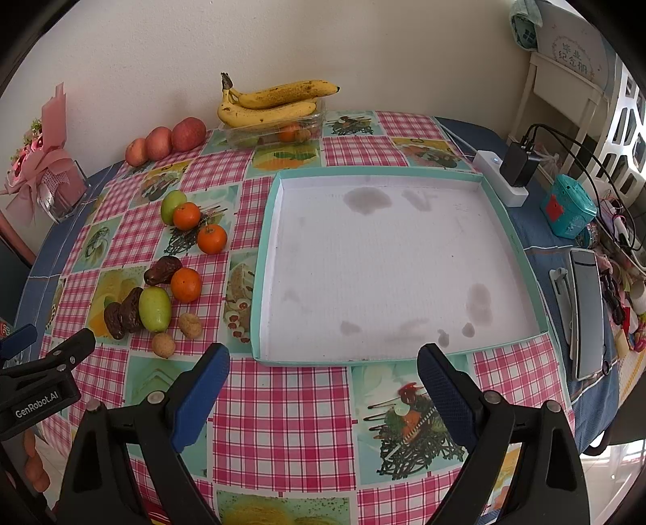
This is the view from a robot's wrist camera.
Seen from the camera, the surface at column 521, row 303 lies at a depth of 21.6 centimetres.
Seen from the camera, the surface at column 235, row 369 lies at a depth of 20.8 centimetres.
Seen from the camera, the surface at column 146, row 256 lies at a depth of 28.3 centimetres.
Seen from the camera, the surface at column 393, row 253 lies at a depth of 25.5 centimetres.
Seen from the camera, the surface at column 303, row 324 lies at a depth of 22.4 centimetres.
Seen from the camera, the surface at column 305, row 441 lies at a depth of 17.1 centimetres.
